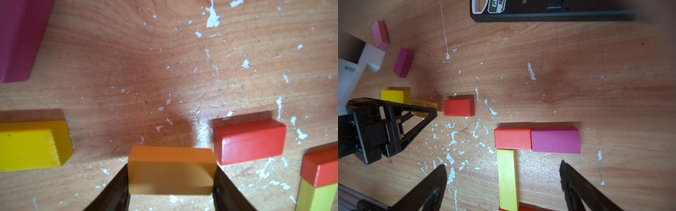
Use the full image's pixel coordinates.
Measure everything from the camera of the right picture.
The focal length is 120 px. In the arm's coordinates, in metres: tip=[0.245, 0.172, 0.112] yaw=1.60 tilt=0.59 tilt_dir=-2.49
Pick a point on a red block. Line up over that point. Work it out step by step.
Red block: at (512, 138)
Where the gripper would land: (525, 140)
Gap right in the picture ≈ -0.020 m
Gap up in the picture ≈ 0.001 m
Picture right, in the arm's axes = (cos(yaw), sin(yaw)) = (cos(1.60), sin(1.60)) = (-0.029, 1.000)
Picture up, in the arm's axes = (-sin(yaw), cos(yaw)) = (-1.000, -0.029)
Move = gap right × picture right + gap up × picture up = -0.020 × (-0.029, 1.000) + 0.001 × (-1.000, -0.029) = (0.000, -0.020) m
New position = tip + move = (0.245, 0.172) + (0.000, -0.020) = (0.245, 0.152) m
Length of the move = √(0.000² + (-0.020)²) = 0.02000 m
Already lined up (within 0.02 m)? 0.02000 ≥ 0.02, so no
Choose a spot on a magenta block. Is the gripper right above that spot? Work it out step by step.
Magenta block: at (556, 139)
Where the gripper would land: (525, 140)
Gap right in the picture ≈ 0.041 m
Gap up in the picture ≈ 0.006 m
Picture right, in the arm's axes = (cos(yaw), sin(yaw)) = (cos(1.60), sin(1.60)) = (-0.029, 1.000)
Picture up, in the arm's axes = (-sin(yaw), cos(yaw)) = (-1.000, -0.029)
Move = gap right × picture right + gap up × picture up = 0.041 × (-0.029, 1.000) + 0.006 × (-1.000, -0.029) = (-0.007, 0.041) m
New position = tip + move = (0.245, 0.172) + (-0.007, 0.041) = (0.238, 0.213) m
Length of the move = √((-0.007)² + 0.041²) = 0.042 m
Lined up (within 0.02 m)? 0.042 ≥ 0.02, so no
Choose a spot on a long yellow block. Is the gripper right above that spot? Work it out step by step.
Long yellow block: at (508, 180)
Where the gripper would land: (525, 140)
Gap right in the picture ≈ -0.028 m
Gap up in the picture ≈ -0.061 m
Picture right, in the arm's axes = (cos(yaw), sin(yaw)) = (cos(1.60), sin(1.60)) = (-0.029, 1.000)
Picture up, in the arm's axes = (-sin(yaw), cos(yaw)) = (-1.000, -0.029)
Move = gap right × picture right + gap up × picture up = -0.028 × (-0.029, 1.000) + (-0.061) × (-1.000, -0.029) = (0.062, -0.026) m
New position = tip + move = (0.245, 0.172) + (0.062, -0.026) = (0.307, 0.146) m
Length of the move = √(0.062² + (-0.026)²) = 0.067 m
Lined up (within 0.02 m)? 0.067 ≥ 0.02, so no
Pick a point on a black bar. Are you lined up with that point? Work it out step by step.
Black bar: at (552, 15)
Where the gripper would land: (525, 140)
Gap right in the picture ≈ 0.037 m
Gap up in the picture ≈ 0.164 m
Picture right, in the arm's axes = (cos(yaw), sin(yaw)) = (cos(1.60), sin(1.60)) = (-0.029, 1.000)
Picture up, in the arm's axes = (-sin(yaw), cos(yaw)) = (-1.000, -0.029)
Move = gap right × picture right + gap up × picture up = 0.037 × (-0.029, 1.000) + 0.164 × (-1.000, -0.029) = (-0.165, 0.032) m
New position = tip + move = (0.245, 0.172) + (-0.165, 0.032) = (0.080, 0.204) m
Length of the move = √((-0.165)² + 0.032²) = 0.168 m
Lined up (within 0.02 m)? 0.168 ≥ 0.02, so no
